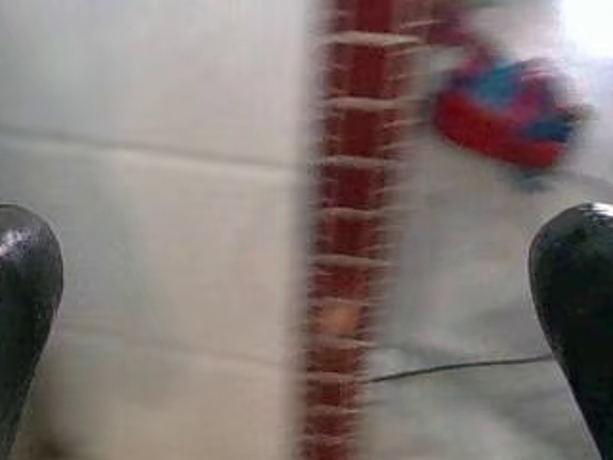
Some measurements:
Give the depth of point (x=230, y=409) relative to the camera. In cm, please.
about 81.4 centimeters
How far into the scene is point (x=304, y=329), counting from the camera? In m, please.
about 0.693 meters
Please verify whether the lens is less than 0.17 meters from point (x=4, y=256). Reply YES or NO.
YES
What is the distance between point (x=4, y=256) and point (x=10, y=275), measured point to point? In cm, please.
about 0.2 centimeters
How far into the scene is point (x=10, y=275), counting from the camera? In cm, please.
about 8.2 centimeters
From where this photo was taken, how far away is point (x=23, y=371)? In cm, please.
about 8.8 centimeters
